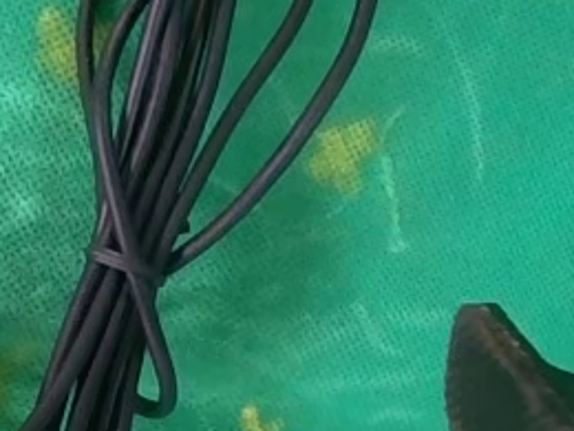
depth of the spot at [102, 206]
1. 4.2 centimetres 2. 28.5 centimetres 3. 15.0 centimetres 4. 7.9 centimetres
3. 15.0 centimetres
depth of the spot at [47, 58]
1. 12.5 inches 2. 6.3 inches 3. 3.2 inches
2. 6.3 inches
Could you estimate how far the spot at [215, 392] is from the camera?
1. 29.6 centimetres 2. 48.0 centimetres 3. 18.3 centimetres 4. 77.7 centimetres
3. 18.3 centimetres
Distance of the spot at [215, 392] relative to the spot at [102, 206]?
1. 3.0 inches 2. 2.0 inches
2. 2.0 inches
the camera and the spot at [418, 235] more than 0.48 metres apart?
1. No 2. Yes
1. No
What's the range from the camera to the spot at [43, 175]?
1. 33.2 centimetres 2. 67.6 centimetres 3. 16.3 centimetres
3. 16.3 centimetres
